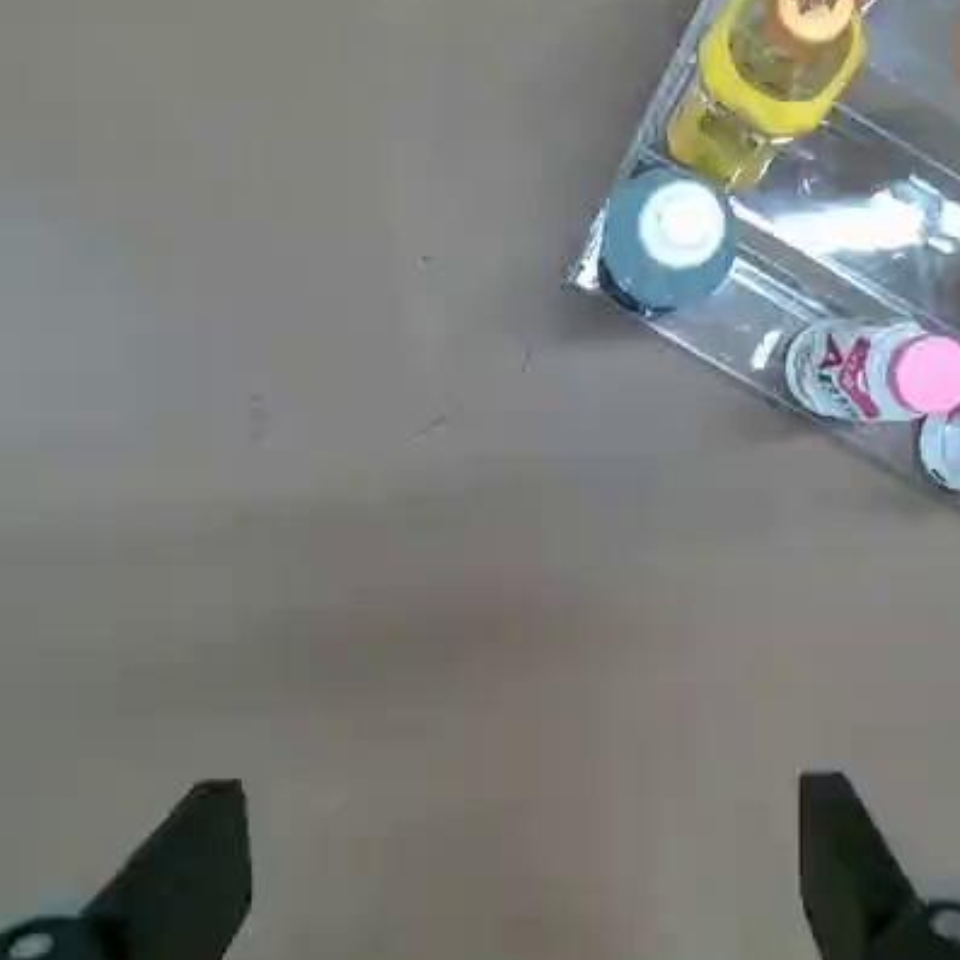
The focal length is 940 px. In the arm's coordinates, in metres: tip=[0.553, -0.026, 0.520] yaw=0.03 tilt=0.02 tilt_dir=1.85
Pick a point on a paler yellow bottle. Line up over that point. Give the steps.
Paler yellow bottle: pixel (782, 49)
Where the gripper would land: (578, 462)
Error right in the image ≈ 0.083 m
Error up in the image ≈ 0.186 m
Image right, in the arm's axes = (cos(yaw), sin(yaw)) = (cos(0.03), sin(0.03)) = (1.000, 0.030)
Image up, in the arm's axes = (-sin(yaw), cos(yaw)) = (-0.030, 1.000)
Move = error right × image right + error up × image up = 0.083 × (1.000, 0.030) + 0.186 × (-0.030, 1.000) = (0.077, 0.188) m
Target = tip + move = (0.553, -0.026) + (0.077, 0.188) = (0.630, 0.162) m
Length of the move = √(0.077² + 0.188²) = 0.203 m
Already lined up (within 0.02 m)? 0.203 ≥ 0.02, so no
